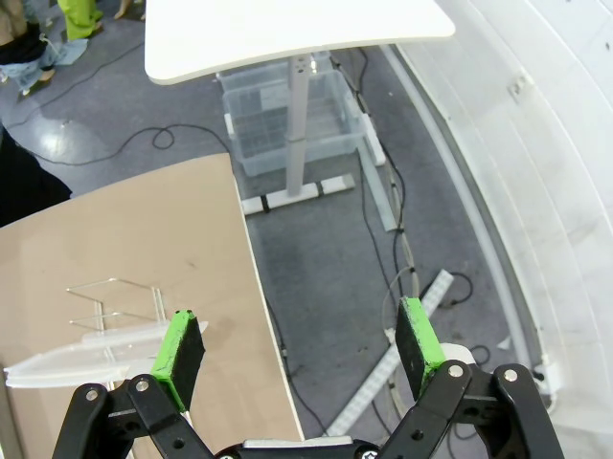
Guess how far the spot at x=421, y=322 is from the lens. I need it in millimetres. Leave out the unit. 115
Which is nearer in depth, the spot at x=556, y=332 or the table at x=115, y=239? table at x=115, y=239
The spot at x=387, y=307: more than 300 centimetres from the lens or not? no
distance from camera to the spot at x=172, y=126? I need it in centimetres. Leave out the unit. 156
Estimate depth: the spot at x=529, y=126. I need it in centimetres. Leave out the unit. 104
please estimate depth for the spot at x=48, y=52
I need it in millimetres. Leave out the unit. 1595
